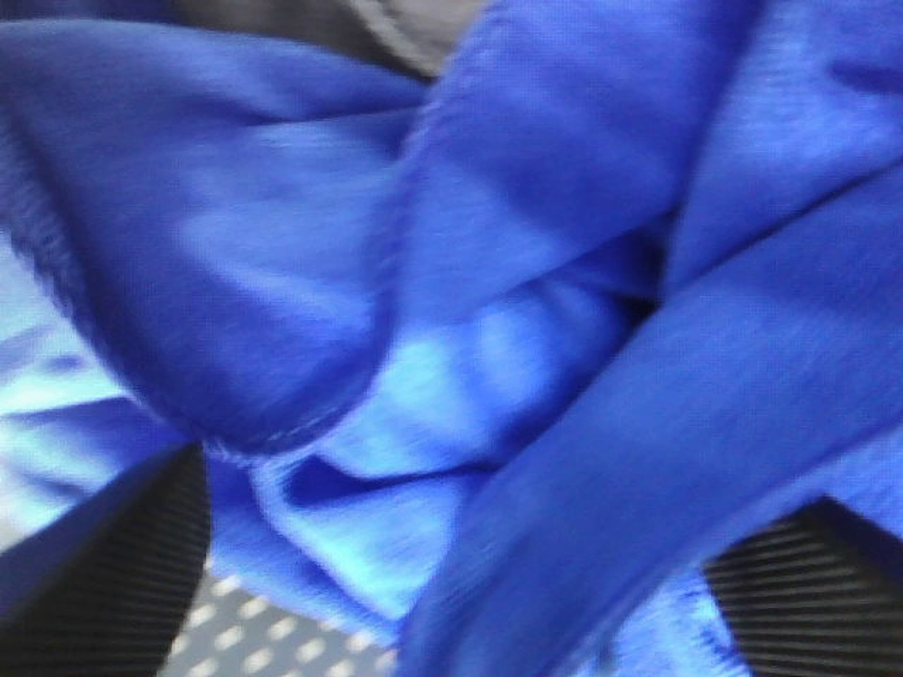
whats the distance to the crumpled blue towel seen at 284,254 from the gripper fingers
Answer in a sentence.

The separation between the fingertips and the crumpled blue towel seen at 284,254 measures 55 mm.

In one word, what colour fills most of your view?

Blue

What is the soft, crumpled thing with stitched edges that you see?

It is a piece of cloth.

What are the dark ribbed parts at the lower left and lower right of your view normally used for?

They are used for gripping and holding objects.

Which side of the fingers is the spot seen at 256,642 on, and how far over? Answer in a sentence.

The sideways correction needed to align the end effector with the spot seen at 256,642 is 53 mm left.

